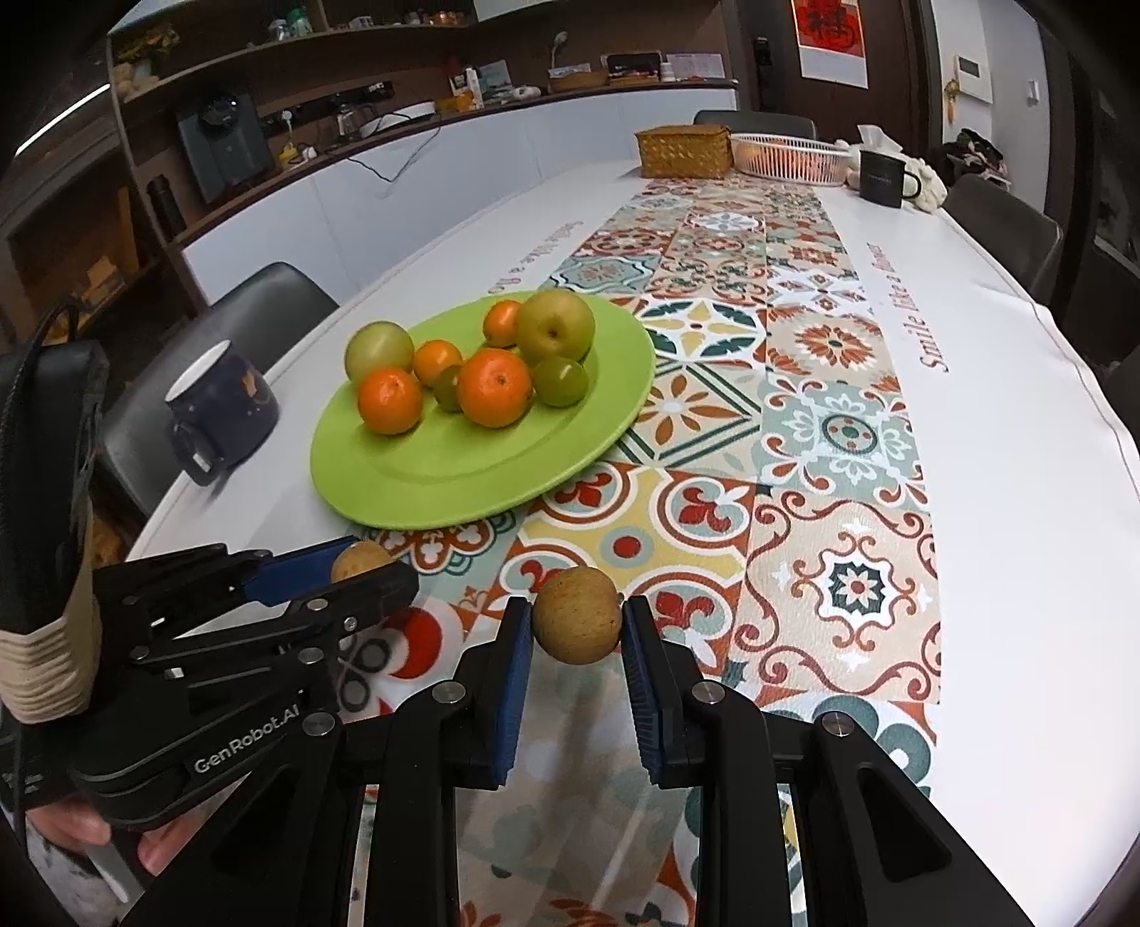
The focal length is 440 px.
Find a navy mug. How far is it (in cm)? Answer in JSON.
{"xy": [223, 407], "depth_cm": 25.6}
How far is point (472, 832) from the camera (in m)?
0.116
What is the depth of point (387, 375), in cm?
23.4
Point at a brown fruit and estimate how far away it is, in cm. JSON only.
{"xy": [576, 612], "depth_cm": 10.6}
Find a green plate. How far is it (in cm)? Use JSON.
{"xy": [453, 471], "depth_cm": 22.2}
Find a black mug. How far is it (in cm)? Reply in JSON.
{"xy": [881, 172], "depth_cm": 45.2}
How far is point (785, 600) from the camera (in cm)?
15.3
